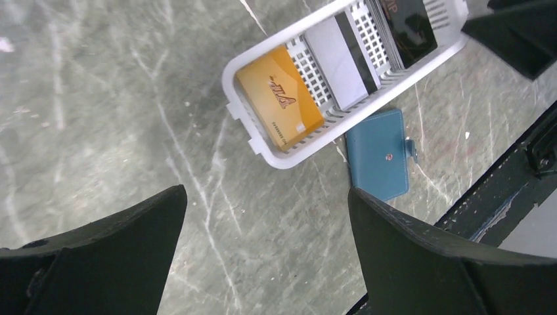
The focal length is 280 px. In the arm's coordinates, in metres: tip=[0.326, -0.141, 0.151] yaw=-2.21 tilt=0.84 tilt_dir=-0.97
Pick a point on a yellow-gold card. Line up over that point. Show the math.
Yellow-gold card: pixel (271, 81)
Spot straight below the gripper: (224, 162)
Gap right in the image ≈ 0.041 m
Gap up in the image ≈ 0.077 m
Image right, in the arm's axes = (cos(yaw), sin(yaw)) = (cos(-2.21), sin(-2.21)) = (-0.597, -0.803)
Image up, in the arm's axes = (-sin(yaw), cos(yaw)) = (0.803, -0.597)
Move = gap right × image right + gap up × image up = 0.041 × (-0.597, -0.803) + 0.077 × (0.803, -0.597) = (0.037, -0.079) m
Goal = tip + move = (0.326, -0.141) + (0.037, -0.079) = (0.363, -0.220) m
Distance to move = √(0.037² + (-0.079)²) = 0.087 m
Lined up before moving (within 0.02 m)? 0.087 ≥ 0.02, so no
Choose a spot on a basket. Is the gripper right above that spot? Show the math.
Basket: pixel (296, 154)
Spot straight below the gripper: (224, 162)
Gap right in the image ≈ 0.060 m
Gap up in the image ≈ 0.010 m
Image right, in the arm's axes = (cos(yaw), sin(yaw)) = (cos(-2.21), sin(-2.21)) = (-0.597, -0.803)
Image up, in the arm's axes = (-sin(yaw), cos(yaw)) = (0.803, -0.597)
Move = gap right × image right + gap up × image up = 0.060 × (-0.597, -0.803) + 0.010 × (0.803, -0.597) = (-0.028, -0.054) m
Goal = tip + move = (0.326, -0.141) + (-0.028, -0.054) = (0.298, -0.195) m
Distance to move = √((-0.028)² + (-0.054)²) = 0.061 m
Lined up (within 0.02 m)? 0.061 ≥ 0.02, so no
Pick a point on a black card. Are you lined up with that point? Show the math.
Black card: pixel (404, 12)
Spot straight below the gripper: (224, 162)
Gap right in the image ≈ 0.190 m
Gap up in the image ≈ 0.159 m
Image right, in the arm's axes = (cos(yaw), sin(yaw)) = (cos(-2.21), sin(-2.21)) = (-0.597, -0.803)
Image up, in the arm's axes = (-sin(yaw), cos(yaw)) = (0.803, -0.597)
Move = gap right × image right + gap up × image up = 0.190 × (-0.597, -0.803) + 0.159 × (0.803, -0.597) = (0.014, -0.247) m
Goal = tip + move = (0.326, -0.141) + (0.014, -0.247) = (0.340, -0.388) m
Distance to move = √(0.014² + (-0.247)²) = 0.247 m
Lined up (within 0.02 m)? 0.247 ≥ 0.02, so no
